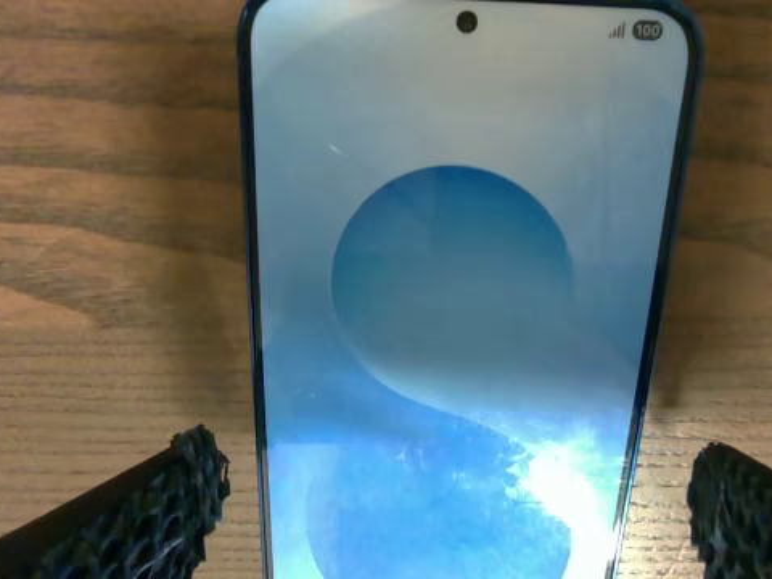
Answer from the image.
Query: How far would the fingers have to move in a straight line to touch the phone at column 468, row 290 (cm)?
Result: 3.4 cm
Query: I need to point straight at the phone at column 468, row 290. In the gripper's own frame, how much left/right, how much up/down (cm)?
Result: right by 0.3 cm / up by 3.1 cm
